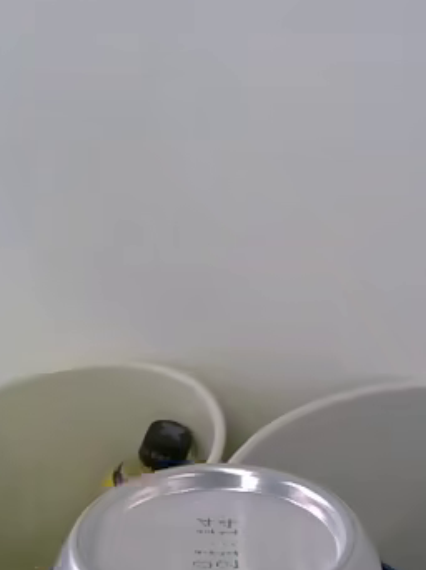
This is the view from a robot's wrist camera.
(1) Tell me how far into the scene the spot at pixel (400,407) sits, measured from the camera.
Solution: roughly 14.0 in
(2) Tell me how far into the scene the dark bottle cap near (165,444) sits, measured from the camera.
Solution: roughly 15.3 in
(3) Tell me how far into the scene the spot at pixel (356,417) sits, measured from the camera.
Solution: roughly 14.0 in
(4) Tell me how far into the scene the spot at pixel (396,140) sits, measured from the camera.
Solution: roughly 13.3 in
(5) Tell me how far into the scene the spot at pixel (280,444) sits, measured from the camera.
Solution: roughly 13.5 in
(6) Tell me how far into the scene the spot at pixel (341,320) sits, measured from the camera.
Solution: roughly 14.7 in
